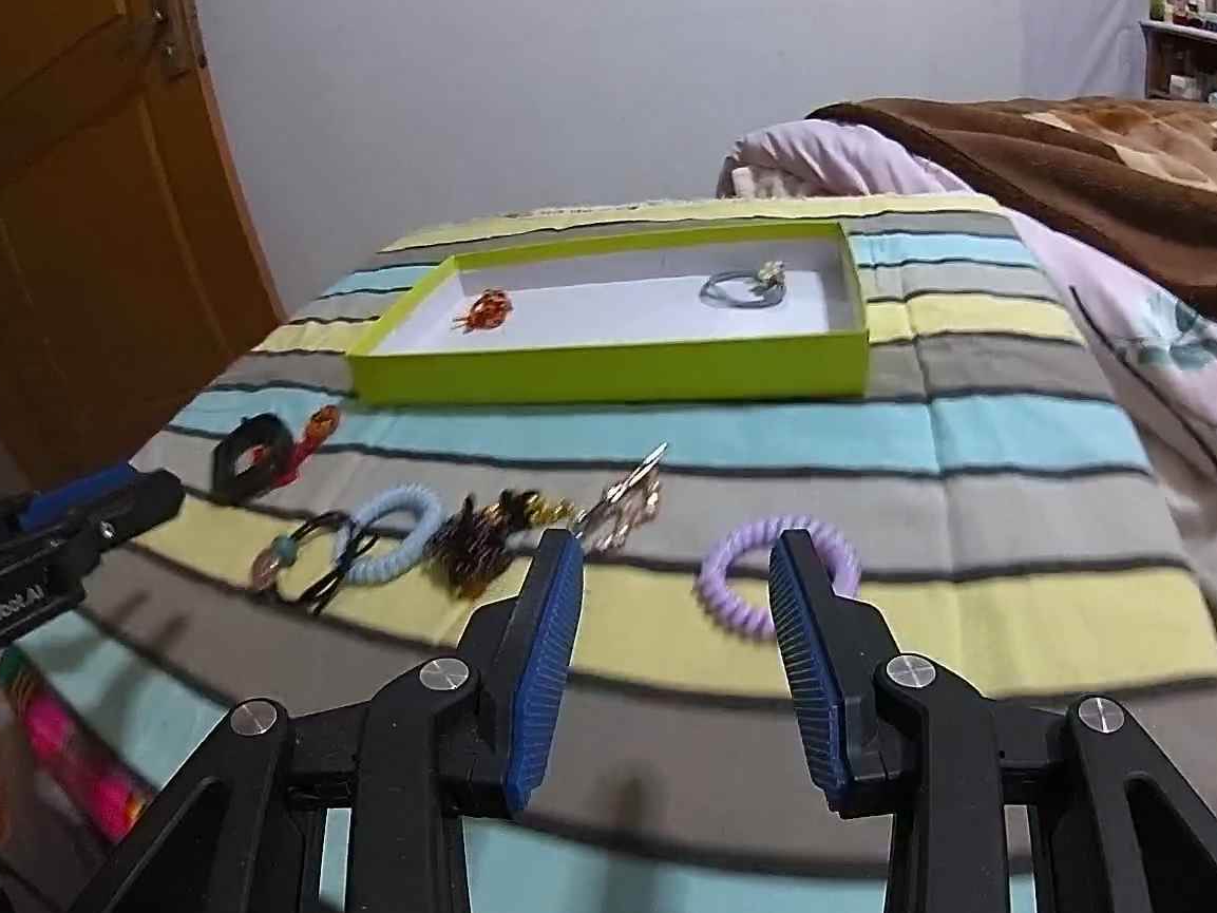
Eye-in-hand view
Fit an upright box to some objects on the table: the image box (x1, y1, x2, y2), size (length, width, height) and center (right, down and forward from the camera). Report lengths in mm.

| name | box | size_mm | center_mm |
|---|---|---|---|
| brown beaded hair tie | [425, 489, 576, 598] | [57, 29, 15] | [-44, 28, 249] |

